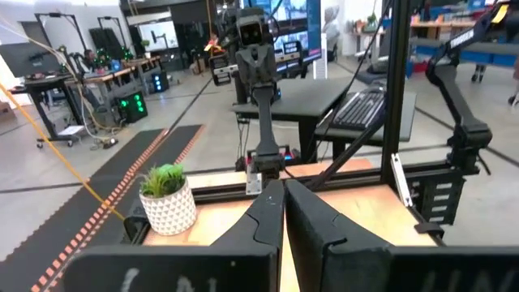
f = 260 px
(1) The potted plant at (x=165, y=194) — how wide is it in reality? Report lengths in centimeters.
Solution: 12.4 cm
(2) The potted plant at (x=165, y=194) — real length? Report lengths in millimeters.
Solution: 187 mm end to end.
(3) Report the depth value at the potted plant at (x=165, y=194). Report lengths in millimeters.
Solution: 688 mm.
